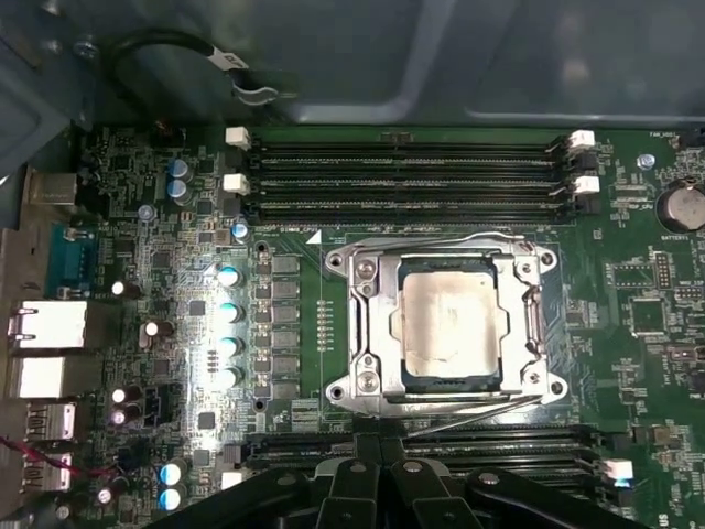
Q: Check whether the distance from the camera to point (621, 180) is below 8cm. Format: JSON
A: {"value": false}
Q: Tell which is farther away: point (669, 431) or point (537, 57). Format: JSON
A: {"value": "point (669, 431)"}
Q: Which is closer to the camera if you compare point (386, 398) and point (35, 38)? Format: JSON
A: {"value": "point (35, 38)"}
